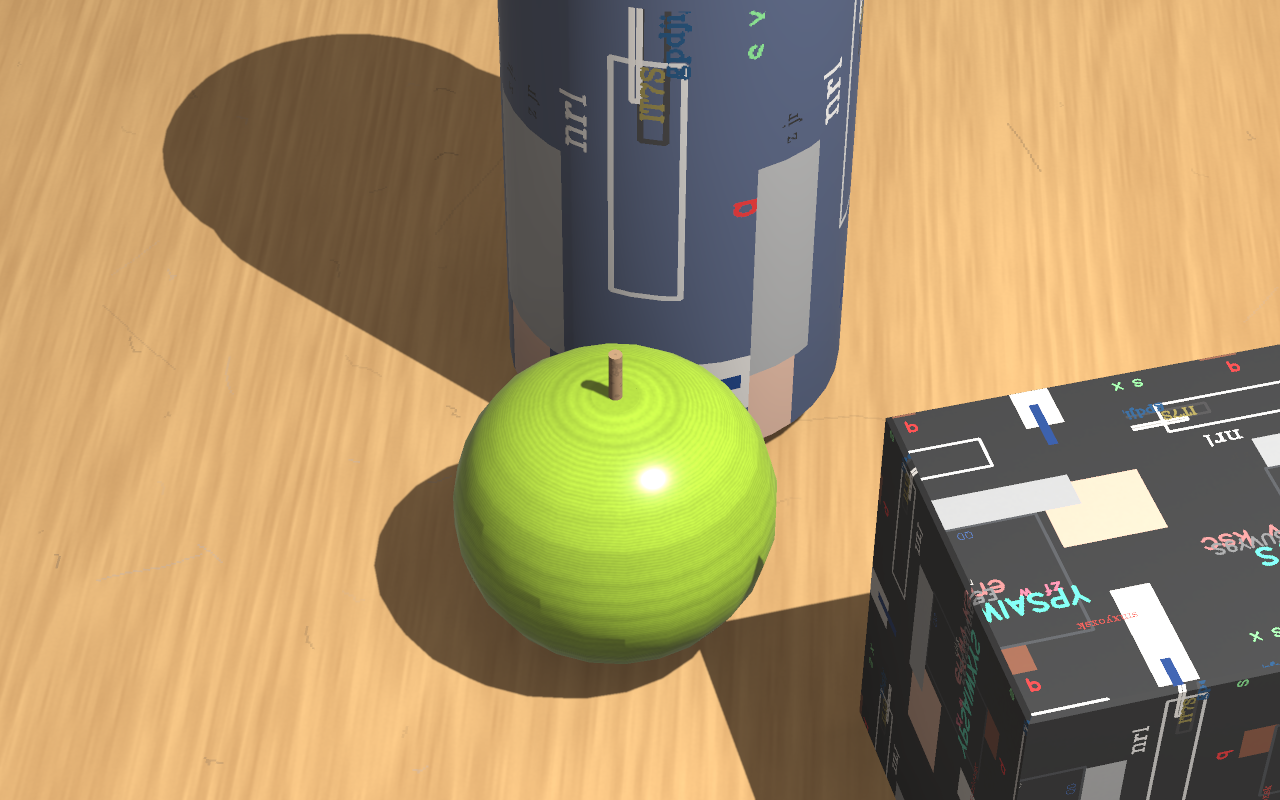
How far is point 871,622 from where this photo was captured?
0.52m

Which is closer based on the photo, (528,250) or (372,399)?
(528,250)

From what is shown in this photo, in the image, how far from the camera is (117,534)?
22.40 inches

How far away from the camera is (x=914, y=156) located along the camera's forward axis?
0.65m

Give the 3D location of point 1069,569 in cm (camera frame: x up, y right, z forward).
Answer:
(-2.7, 6.8, 45.8)

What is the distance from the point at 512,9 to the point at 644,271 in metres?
0.06

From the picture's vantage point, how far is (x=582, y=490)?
20.03 inches

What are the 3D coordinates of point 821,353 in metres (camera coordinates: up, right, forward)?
(0.009, 0.036, 0.580)

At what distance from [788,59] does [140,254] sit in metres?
0.18

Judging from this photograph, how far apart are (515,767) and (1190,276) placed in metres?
0.20

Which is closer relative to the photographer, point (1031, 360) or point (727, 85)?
point (727, 85)

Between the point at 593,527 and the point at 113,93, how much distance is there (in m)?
0.22

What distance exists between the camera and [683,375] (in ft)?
1.73

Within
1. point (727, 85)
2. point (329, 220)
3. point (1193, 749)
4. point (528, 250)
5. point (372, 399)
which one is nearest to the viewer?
point (1193, 749)

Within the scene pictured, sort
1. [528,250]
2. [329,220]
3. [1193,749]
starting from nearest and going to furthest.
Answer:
[1193,749] → [528,250] → [329,220]

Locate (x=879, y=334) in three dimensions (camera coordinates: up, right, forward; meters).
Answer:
(0.014, 0.050, 0.611)

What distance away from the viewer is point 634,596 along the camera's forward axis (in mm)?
512

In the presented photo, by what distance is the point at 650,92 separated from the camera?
0.51 metres

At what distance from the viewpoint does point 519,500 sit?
513 millimetres

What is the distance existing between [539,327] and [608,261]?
0.105ft

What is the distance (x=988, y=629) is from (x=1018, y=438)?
0.04 metres

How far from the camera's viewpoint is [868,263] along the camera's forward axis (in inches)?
24.70

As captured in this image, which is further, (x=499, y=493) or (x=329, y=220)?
(x=329, y=220)
